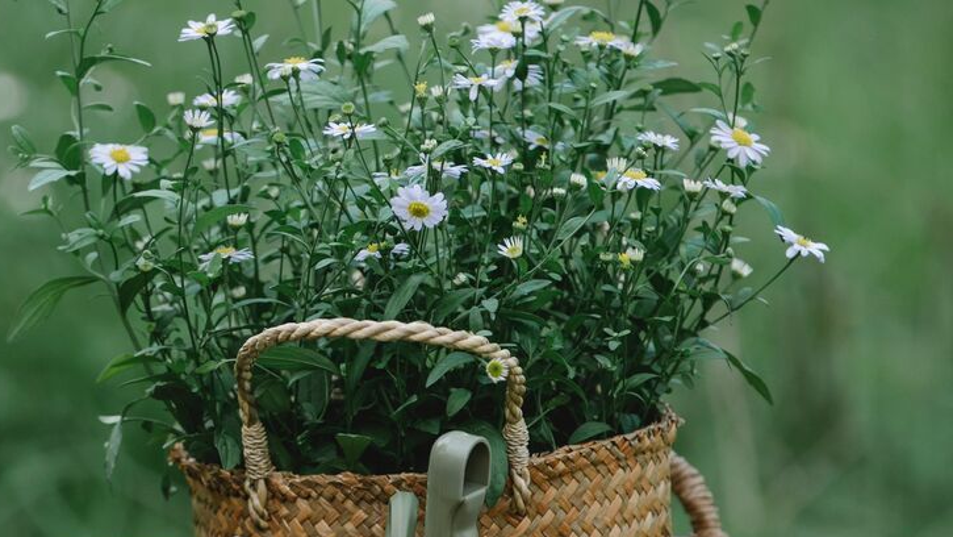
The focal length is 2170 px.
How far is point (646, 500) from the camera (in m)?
1.202
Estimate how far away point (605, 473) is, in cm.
116.8
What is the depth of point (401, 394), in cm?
114.7
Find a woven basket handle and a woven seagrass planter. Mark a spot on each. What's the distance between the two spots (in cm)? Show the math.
Woven basket handle: at (377, 334), depth ≈ 107.8 cm
Woven seagrass planter: at (511, 529), depth ≈ 115.1 cm
Offset across the image ≈ 12.6 cm
Depth offset = 115.1 - 107.8 = 7.3 cm
Distance = √(offset across the image² + depth offset²) = √(12.6² + 7.3²) = 14.6 cm
